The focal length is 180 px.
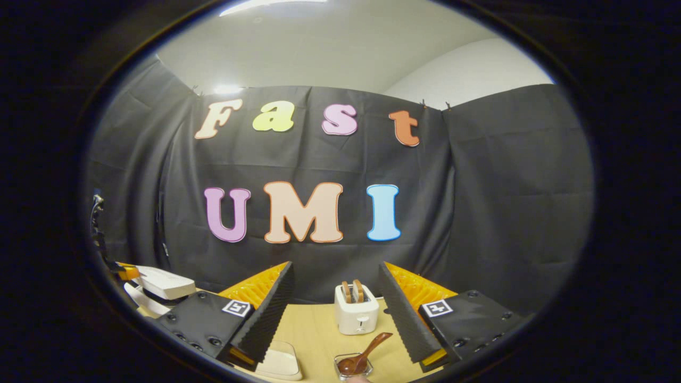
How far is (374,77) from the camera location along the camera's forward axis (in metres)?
2.155

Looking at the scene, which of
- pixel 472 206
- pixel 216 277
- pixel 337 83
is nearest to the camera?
pixel 216 277

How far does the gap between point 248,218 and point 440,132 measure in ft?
4.635

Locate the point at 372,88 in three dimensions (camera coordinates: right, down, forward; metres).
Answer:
(0.557, -2.126, 2.436)

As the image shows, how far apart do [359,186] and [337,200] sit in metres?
0.137

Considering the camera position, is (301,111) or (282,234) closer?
(282,234)

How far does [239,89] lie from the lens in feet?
2.536

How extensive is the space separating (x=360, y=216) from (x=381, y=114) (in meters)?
0.767

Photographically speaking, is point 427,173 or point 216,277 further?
point 427,173

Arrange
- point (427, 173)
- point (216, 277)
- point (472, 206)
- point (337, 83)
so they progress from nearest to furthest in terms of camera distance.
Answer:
point (216, 277) < point (472, 206) < point (427, 173) < point (337, 83)

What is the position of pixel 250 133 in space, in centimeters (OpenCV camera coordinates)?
(-47.7, -37.3, 77.2)

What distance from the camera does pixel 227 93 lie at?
750 millimetres

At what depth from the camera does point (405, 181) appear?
89.9 cm

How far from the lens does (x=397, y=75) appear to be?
2070mm

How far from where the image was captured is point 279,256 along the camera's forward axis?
744mm

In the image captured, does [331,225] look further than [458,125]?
No

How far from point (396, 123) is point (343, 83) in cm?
202.8

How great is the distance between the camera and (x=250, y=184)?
74.7cm

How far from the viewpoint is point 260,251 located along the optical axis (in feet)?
2.402

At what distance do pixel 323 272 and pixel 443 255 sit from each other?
678mm

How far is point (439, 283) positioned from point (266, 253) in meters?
0.975

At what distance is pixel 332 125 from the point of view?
0.911m

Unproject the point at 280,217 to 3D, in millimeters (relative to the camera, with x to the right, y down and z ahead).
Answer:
(-279, 120, 769)
